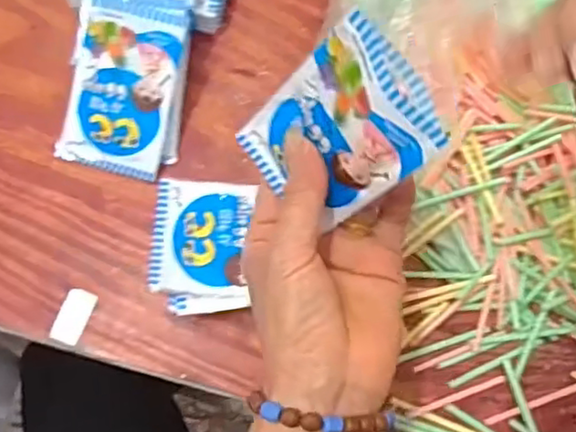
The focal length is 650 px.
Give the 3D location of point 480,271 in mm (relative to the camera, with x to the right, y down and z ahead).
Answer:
(116, 34, 392)

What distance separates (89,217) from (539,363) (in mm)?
291

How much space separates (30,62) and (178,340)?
22.0cm

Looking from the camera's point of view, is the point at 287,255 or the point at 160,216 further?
the point at 160,216

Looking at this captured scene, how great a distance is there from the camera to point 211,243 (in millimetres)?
380

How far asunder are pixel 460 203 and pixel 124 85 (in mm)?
225

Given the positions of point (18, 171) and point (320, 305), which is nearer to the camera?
point (320, 305)

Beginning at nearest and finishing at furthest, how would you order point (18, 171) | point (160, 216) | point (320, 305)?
point (320, 305) → point (160, 216) → point (18, 171)

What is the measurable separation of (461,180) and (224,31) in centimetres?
19.1

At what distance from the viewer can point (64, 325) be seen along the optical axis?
394 millimetres

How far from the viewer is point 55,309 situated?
398mm

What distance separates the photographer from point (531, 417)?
1.227ft

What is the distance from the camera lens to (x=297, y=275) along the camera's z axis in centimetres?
28.1

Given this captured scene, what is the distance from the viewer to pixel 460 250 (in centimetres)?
40.4

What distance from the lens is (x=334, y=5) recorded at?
1.263ft

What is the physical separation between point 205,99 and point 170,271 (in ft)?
0.435

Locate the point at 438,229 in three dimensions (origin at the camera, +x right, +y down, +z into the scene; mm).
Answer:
(94, 9, 405)

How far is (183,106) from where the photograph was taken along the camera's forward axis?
433mm

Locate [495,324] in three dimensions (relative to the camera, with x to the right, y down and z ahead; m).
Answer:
(0.126, 0.066, 0.393)

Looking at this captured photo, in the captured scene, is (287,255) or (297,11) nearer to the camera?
(287,255)

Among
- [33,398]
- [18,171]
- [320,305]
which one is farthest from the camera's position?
[33,398]

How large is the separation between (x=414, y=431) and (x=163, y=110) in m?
0.248

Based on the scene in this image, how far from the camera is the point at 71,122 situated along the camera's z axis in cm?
42.8
